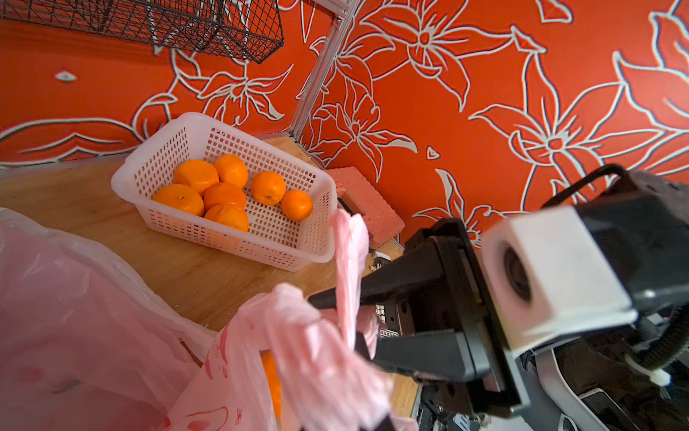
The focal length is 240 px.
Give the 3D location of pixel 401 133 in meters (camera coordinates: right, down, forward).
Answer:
(0.164, -0.216, 0.746)

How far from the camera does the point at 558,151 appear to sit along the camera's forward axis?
57.8 centimetres

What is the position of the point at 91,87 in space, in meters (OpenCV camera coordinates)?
(-0.423, -0.186, 0.395)

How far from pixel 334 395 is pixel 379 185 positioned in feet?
2.587

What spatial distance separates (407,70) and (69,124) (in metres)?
0.734

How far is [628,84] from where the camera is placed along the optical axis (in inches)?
19.31

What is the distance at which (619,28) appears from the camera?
0.473m

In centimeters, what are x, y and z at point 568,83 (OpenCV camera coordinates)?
(48.6, -25.8, 53.3)

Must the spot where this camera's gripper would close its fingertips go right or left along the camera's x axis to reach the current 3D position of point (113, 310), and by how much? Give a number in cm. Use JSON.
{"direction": "left", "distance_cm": 29.1}

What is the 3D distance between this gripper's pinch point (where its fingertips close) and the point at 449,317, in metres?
0.082

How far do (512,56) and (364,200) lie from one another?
1.604 feet

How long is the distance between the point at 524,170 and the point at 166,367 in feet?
2.631

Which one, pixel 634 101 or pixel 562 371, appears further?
pixel 562 371

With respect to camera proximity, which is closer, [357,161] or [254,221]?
[254,221]

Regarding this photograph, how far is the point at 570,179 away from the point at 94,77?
976 mm

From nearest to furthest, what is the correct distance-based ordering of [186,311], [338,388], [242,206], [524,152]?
[338,388]
[186,311]
[242,206]
[524,152]

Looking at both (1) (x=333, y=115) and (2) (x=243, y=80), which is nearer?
(2) (x=243, y=80)

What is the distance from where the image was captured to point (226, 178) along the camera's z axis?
503mm

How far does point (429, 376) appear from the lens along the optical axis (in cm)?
13.3

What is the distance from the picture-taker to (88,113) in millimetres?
415

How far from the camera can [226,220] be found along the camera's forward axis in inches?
16.44

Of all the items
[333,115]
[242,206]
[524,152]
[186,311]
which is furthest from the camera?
[333,115]

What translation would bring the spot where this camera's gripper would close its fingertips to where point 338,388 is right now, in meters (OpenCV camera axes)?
(-0.003, -0.003, -0.028)

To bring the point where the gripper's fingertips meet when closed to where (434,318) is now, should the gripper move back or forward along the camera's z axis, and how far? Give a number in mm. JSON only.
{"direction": "forward", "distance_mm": 63}

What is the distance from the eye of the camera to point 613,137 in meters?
0.525

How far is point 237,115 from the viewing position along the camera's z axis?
67.4cm

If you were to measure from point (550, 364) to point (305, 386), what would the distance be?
0.914m
